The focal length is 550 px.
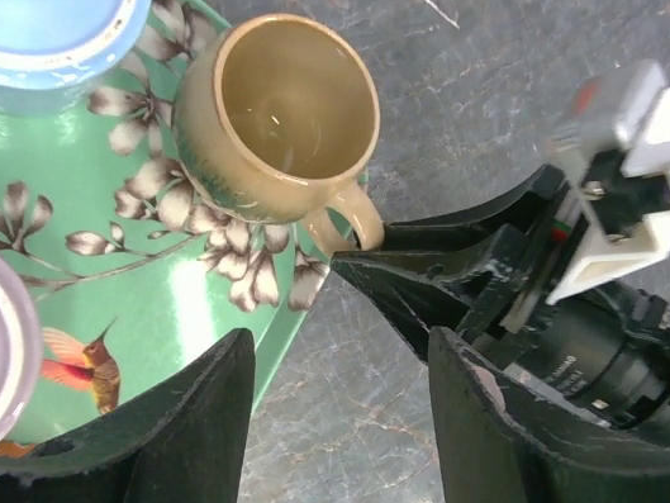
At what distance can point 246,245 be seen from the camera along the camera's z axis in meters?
0.343

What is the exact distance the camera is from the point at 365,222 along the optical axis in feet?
0.920

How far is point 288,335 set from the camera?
1.121 feet

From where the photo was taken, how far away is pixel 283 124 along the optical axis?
1.011ft

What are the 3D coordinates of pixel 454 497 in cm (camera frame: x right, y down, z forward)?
(2.5, 5.2, 11.3)

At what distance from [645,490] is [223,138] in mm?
222

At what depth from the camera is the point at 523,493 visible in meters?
0.069

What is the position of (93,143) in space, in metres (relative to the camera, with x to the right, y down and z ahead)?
(-0.131, -0.058, 0.301)

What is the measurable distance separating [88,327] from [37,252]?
0.047 meters

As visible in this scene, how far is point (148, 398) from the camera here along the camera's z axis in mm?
95

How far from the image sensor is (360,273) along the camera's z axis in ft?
0.928

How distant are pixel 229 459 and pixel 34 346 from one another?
136mm

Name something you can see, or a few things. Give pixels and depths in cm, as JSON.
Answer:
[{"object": "blue-lidded bowl", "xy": [9, 24], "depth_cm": 21.0}]

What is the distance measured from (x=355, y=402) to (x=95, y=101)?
0.828 ft

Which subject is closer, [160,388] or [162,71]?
[160,388]

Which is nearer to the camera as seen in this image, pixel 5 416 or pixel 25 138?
pixel 5 416

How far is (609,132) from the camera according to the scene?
15.8cm

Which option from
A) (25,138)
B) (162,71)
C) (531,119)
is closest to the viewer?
(25,138)
